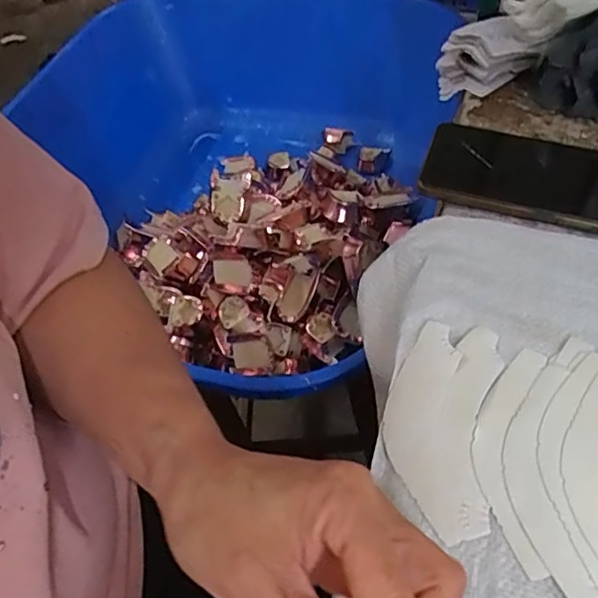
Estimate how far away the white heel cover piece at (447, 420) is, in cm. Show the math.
Edge pixels: (474, 328), (456, 546)
Physical size ≈ 11.5 cm
Size in the image = √((474 − 456)² + (546 − 328)²) = 219 px
Focal length ≈ 570 px
Depth = focal length × physical size / size in the image = 570 × 11.5 / 219 = 29.9 cm
